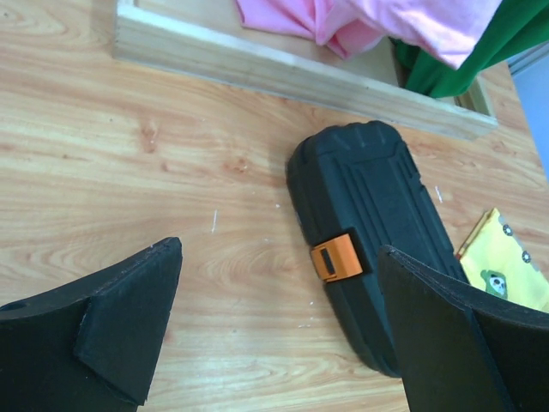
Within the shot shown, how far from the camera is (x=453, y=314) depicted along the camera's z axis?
0.08 metres

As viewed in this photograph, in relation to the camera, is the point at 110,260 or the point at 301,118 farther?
the point at 301,118

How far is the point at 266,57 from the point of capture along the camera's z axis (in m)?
0.34

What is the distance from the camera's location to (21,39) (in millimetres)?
279

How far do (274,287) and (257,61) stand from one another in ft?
0.74

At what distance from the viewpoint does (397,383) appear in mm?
347

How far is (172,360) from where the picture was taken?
0.26m

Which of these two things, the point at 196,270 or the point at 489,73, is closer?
the point at 196,270

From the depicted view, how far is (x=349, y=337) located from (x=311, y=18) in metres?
0.39

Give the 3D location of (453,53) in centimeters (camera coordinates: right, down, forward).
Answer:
(12.1, -10.8, 23.0)

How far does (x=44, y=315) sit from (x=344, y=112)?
43.1cm

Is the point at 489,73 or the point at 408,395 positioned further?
the point at 489,73

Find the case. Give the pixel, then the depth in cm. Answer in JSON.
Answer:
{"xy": [377, 206], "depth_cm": 32.1}

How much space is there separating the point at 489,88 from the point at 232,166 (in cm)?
65.3

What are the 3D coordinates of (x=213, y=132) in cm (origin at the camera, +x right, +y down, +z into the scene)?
(-6.7, -7.7, 33.9)

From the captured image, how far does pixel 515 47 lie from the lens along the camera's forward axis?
37.1cm

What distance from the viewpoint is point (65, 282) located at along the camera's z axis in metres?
0.24

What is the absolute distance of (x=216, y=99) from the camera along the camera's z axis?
1.163 feet
